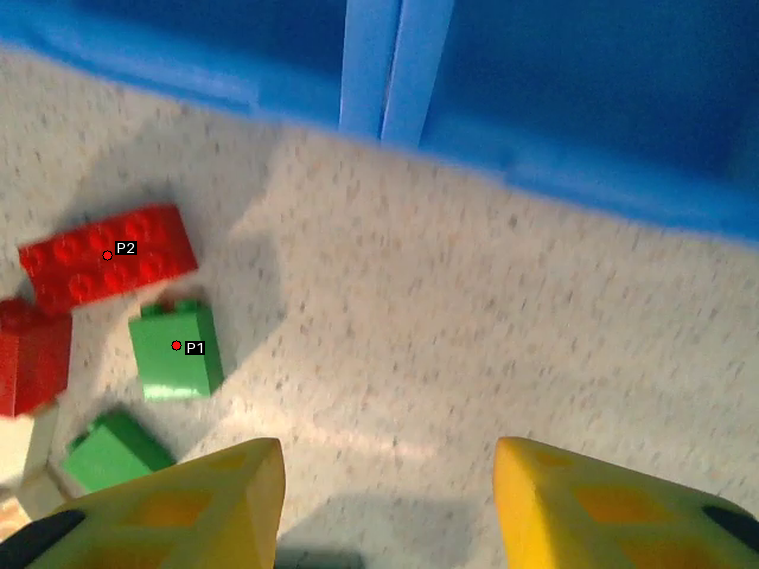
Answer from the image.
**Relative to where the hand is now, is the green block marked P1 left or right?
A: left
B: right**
A

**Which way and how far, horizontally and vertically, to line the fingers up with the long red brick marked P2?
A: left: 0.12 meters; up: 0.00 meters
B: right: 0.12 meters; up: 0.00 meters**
A

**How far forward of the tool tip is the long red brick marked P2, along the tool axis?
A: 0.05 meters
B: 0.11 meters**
B

